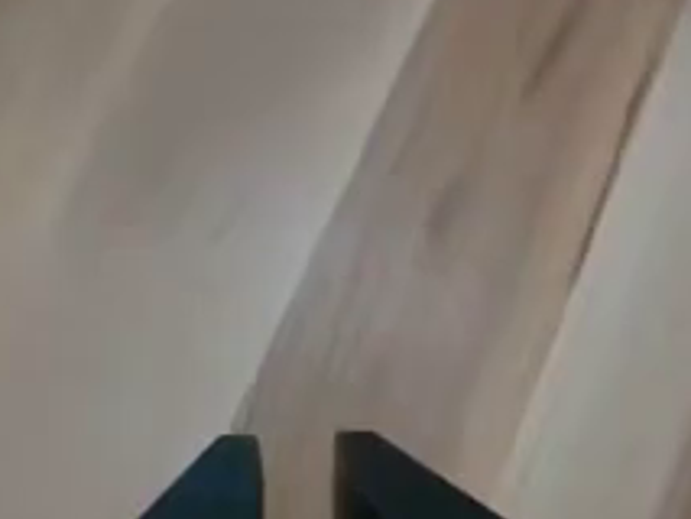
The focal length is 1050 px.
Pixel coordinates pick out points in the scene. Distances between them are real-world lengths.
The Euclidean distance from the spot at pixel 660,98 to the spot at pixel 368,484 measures fourteen centimetres.
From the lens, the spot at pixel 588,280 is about nineteen centimetres away.
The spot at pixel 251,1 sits twenty centimetres from the camera.
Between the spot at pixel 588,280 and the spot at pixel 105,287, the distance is nine centimetres.
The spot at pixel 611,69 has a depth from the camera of twenty-one centimetres.
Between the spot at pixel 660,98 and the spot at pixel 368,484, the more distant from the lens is the spot at pixel 660,98.
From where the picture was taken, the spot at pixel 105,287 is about seventeen centimetres away.
